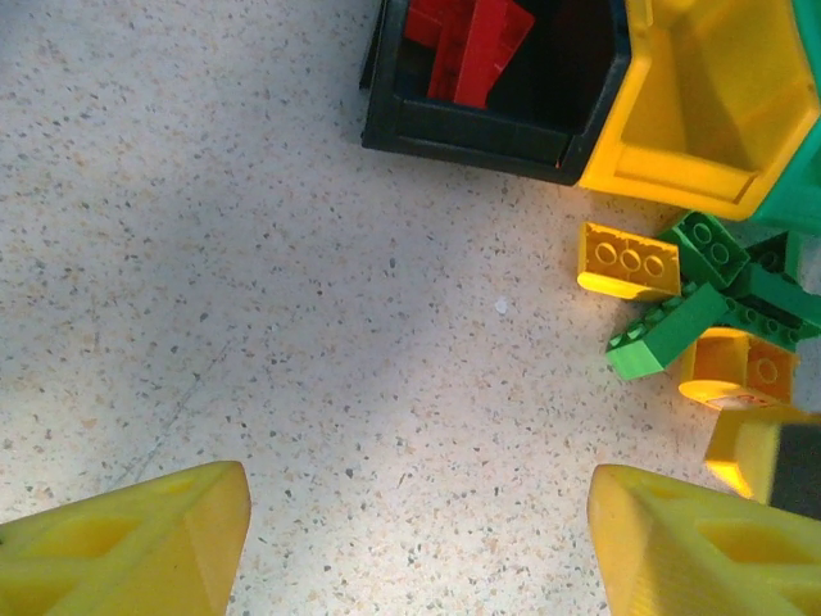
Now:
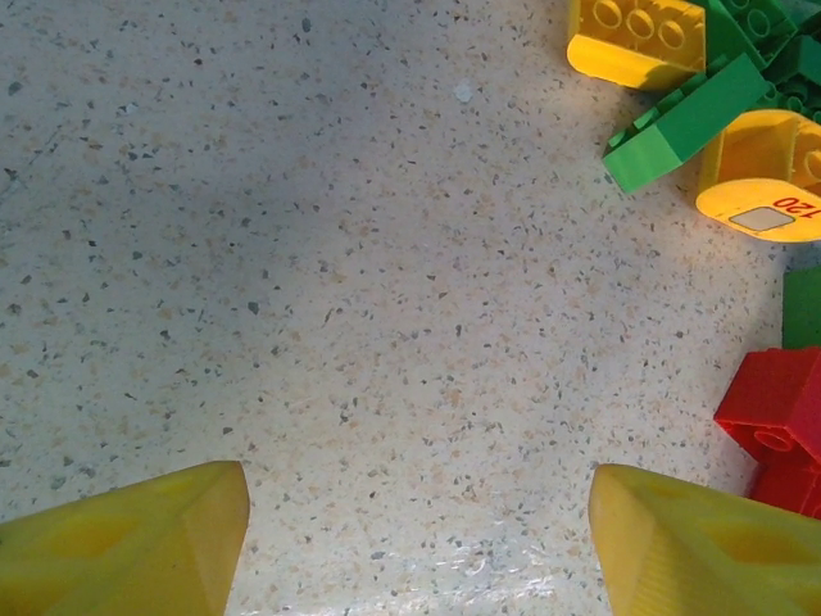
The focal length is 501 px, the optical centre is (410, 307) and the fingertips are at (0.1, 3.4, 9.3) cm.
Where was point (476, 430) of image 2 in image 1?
[509, 572]
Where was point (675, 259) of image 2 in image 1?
[664, 432]
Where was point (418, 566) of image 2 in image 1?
out of view
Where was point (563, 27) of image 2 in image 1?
[575, 254]
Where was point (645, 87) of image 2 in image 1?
[637, 299]
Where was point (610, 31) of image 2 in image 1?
[608, 266]
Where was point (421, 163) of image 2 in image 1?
[470, 361]
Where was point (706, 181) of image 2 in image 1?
[685, 375]
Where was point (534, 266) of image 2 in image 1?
[553, 439]
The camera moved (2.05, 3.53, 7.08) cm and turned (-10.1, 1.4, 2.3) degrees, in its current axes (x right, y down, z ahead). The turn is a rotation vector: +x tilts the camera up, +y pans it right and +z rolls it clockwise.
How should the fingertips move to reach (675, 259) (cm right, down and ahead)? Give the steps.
Same point in image 1: (664, 432)
Lens distortion: small
With the camera's turn undone = (664, 432) rotated by (10.1, -1.4, -2.3) degrees = (645, 331)
Parallax in y = 331 − 259 = 72 px
Pixels from centre = 331 − 307 = 24 px
Depth = (focal length × move down − pixels from centre × move ahead) / parallax = (501 × 3.53 − 24 × 7.08) / 72 = (1768.53 − 169.92) / 72 = 1598.61 / 72 = 22.2 cm
Right of the camera ≈ 11.9 cm
Down from the camera ≈ -2.1 cm
Offset = (right, down, depth) − fingertips = (11.9, -2.1, 22.2) − (0.1, 3.4, 9.3) = (11.8, -5.5, 12.9) cm
Would closing now pinch that exact spot? no
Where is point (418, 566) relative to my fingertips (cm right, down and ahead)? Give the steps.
Same point in image 1: out of view, so can't triangulate
Depth ≈ 17.1 cm
Right of the camera = (x − centre x) × depth / focal length = (418 − 410) × 17.1 / 501 = 0.3 cm
Down from the camera = (y − centre y) × depth / focal length = (566 − 307) × 17.1 / 501 = 8.8 cm
Offset = (right, down, depth) − fingertips = (0.3, 8.8, 17.1) − (0.1, 3.4, 9.3) = (0.2, 5.4, 7.8) cm
Would closing now pinch that exact spot? no
